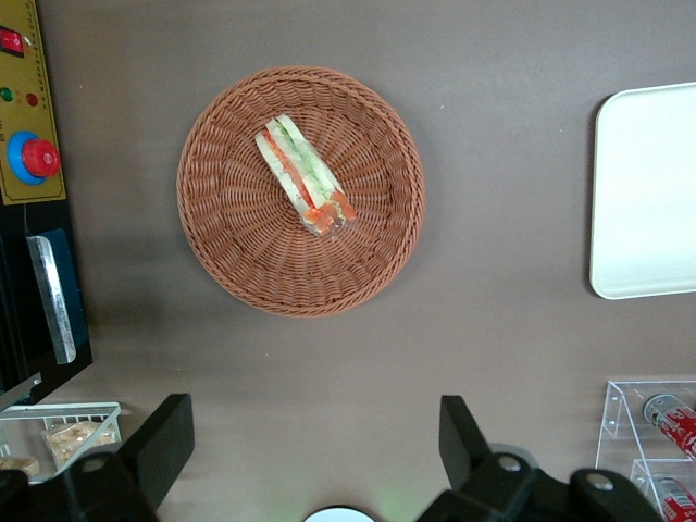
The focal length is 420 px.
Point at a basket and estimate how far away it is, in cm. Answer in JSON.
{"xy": [224, 234], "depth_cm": 54.4}
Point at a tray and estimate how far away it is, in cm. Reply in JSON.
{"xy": [647, 191], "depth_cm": 53.5}
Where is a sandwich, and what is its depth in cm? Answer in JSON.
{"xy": [306, 176], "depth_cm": 43.6}
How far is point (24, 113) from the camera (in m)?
0.465
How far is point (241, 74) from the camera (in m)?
0.511
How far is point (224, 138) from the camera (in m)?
0.510
